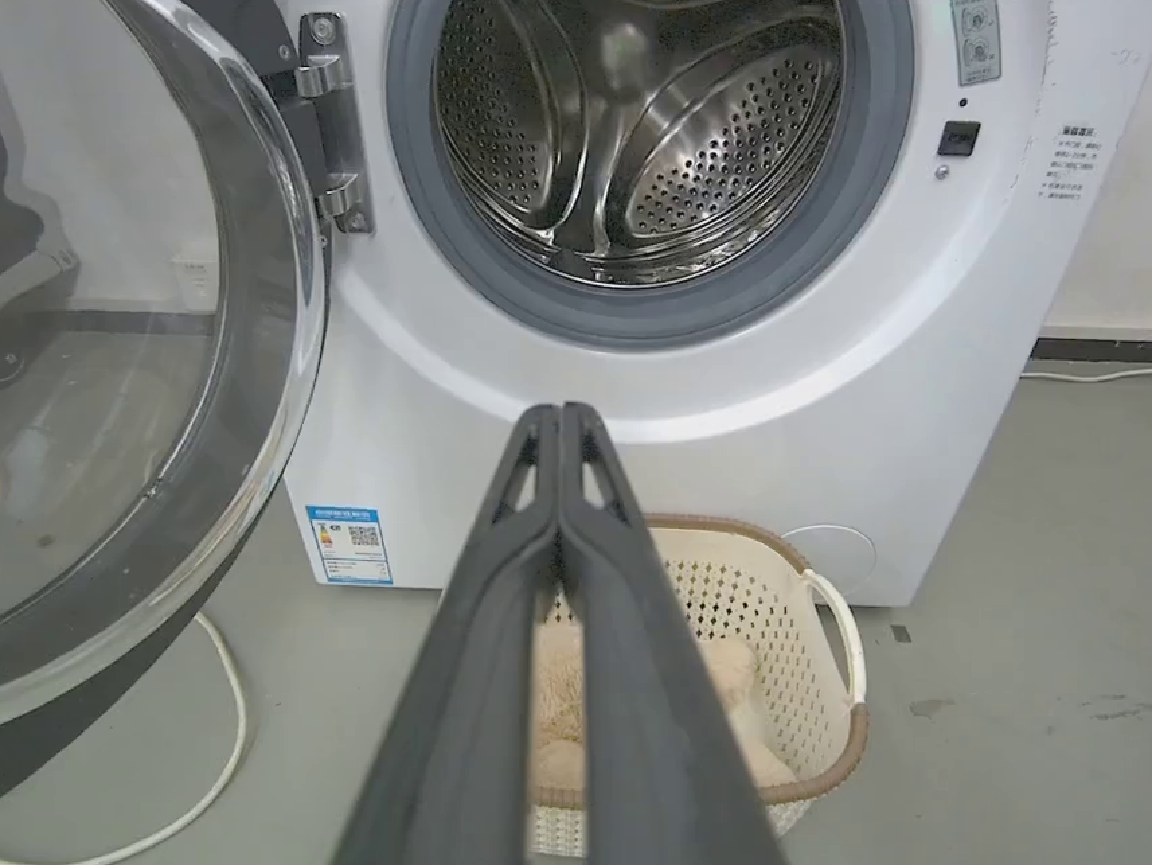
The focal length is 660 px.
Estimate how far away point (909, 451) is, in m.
0.54
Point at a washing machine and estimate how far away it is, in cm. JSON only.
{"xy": [739, 131], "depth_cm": 73.8}
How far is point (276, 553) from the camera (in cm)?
73.6
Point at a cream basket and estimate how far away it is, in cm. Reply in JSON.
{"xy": [739, 572], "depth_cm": 59.3}
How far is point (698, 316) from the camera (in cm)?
50.0
